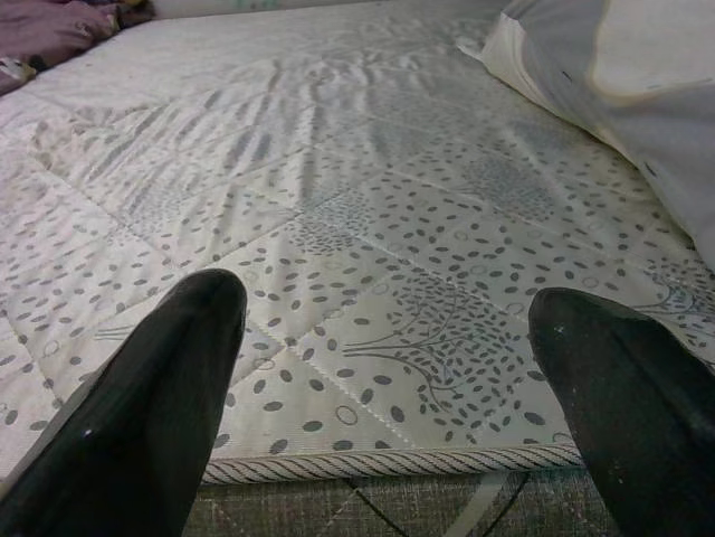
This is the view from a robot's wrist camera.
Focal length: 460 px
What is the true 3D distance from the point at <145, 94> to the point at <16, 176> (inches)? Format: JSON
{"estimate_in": 10.5}
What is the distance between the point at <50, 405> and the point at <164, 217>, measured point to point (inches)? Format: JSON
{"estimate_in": 7.2}
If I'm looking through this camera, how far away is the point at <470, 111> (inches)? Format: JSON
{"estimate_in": 21.0}
